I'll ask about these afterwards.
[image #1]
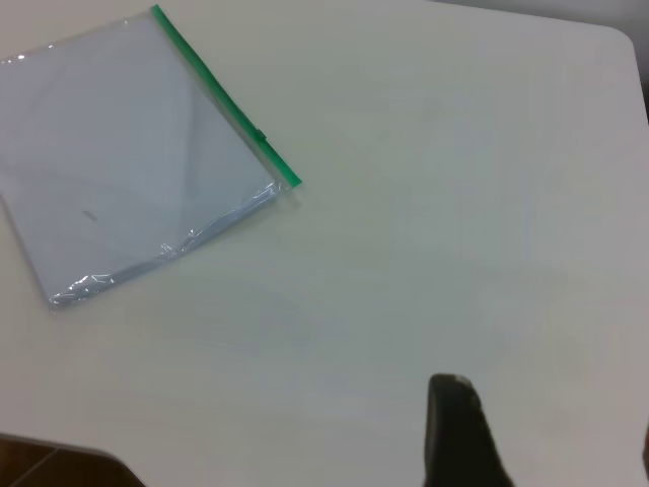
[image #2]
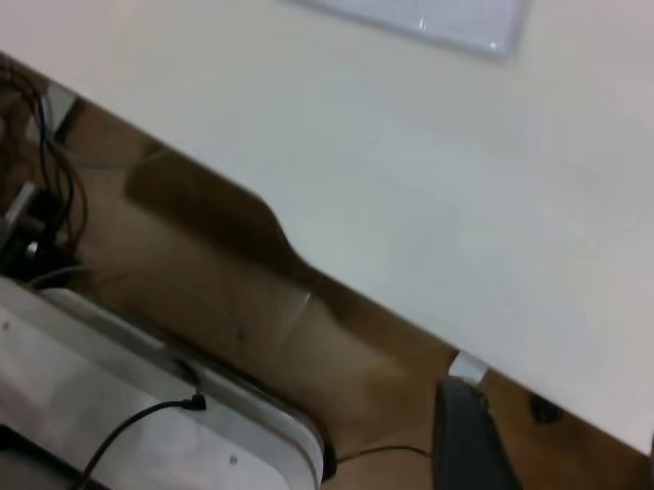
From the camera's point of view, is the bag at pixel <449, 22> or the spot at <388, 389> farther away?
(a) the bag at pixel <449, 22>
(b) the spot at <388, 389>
b

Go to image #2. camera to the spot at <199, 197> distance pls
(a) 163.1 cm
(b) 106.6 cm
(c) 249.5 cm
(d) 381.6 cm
b

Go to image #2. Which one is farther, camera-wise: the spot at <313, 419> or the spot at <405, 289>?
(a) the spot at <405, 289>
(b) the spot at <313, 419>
b

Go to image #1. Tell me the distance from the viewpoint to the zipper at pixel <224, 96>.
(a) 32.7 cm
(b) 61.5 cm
b

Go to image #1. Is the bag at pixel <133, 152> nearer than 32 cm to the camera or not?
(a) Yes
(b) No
b

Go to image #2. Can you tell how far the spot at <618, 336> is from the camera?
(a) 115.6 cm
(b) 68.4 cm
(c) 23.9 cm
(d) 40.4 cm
d

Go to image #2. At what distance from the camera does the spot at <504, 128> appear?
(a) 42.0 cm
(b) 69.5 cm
a

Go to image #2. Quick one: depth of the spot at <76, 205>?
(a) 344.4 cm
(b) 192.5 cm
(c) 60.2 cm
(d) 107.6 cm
d

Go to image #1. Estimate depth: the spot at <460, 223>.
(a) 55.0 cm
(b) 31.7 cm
a

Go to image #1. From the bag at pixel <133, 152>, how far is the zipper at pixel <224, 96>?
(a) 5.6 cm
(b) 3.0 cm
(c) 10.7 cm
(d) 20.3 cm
c

